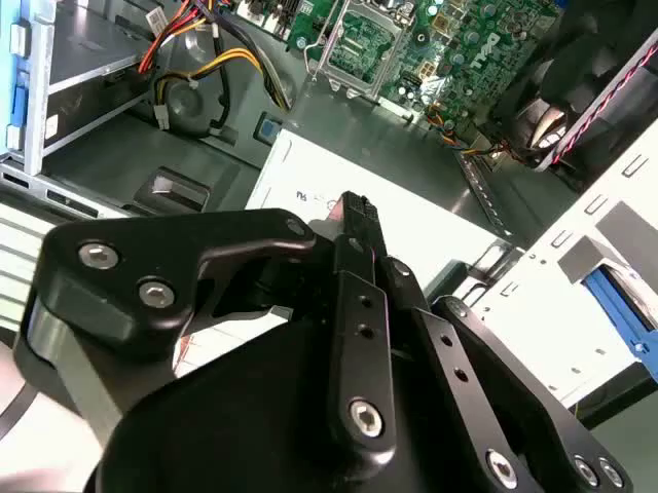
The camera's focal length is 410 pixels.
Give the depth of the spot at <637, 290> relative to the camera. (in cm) 35.1 cm
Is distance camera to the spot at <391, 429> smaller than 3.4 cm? nope
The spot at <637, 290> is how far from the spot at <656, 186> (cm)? 9.1 cm
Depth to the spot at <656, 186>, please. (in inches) 13.5 in
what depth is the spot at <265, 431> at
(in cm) 6.2 cm
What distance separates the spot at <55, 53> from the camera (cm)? 22.5 cm
